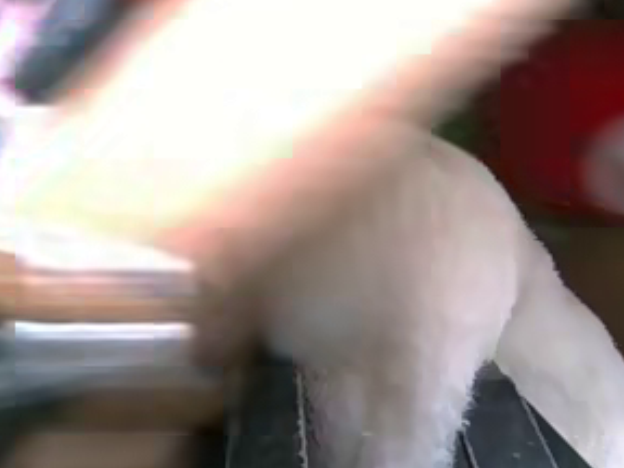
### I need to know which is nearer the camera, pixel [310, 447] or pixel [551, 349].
pixel [310, 447]

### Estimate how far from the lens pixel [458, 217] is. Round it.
8 cm

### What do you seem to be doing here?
Possibly handling a soft, fuzzy toy

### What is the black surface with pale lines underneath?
The black surface with pale lines is under a pale, fuzzy object that looks like a plush toy.

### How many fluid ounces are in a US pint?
There are 16 US fluid ounces in a US pint.

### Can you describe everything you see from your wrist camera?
A pale, fuzzy object that looks like a soft toy fills much of the view, above a black surface with thin pale lines. A very bright, blurred band crosses the upper left, and there are blurred brown and whitish shapes at the left. Something deep red is in the upper right corner.

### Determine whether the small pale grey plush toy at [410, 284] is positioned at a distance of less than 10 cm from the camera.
yes

